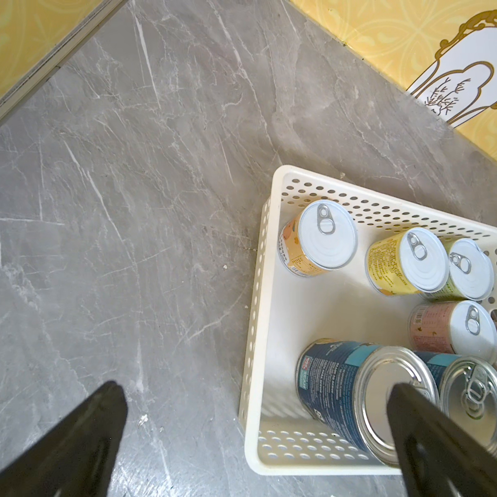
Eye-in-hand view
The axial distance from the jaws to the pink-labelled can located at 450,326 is 18.8 centimeters.
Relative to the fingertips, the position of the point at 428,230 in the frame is higher.
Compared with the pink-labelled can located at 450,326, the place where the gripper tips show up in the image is lower.
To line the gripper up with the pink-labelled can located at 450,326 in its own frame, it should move 23.6 centimeters right and 14.6 centimeters down.
